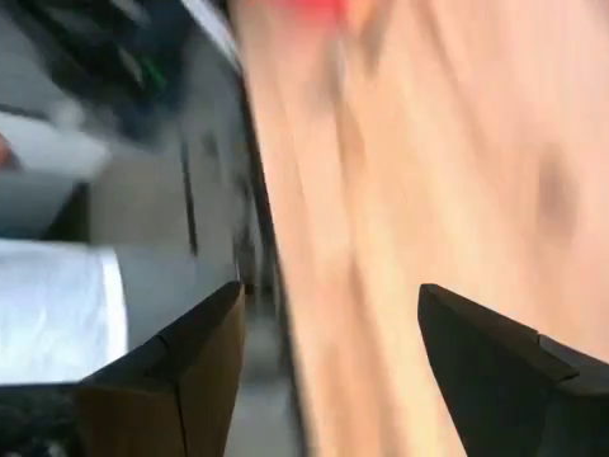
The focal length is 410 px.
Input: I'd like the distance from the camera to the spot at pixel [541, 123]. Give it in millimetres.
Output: About 257 mm.
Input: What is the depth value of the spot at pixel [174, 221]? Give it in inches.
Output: About 90.5 in.
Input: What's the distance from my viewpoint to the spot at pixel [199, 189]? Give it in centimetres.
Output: About 217.7 cm.
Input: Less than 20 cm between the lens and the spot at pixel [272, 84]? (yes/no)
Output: No.
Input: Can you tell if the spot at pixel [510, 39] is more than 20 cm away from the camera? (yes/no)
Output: Yes.
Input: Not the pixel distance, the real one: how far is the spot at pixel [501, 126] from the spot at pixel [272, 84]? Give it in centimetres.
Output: About 27.7 cm.
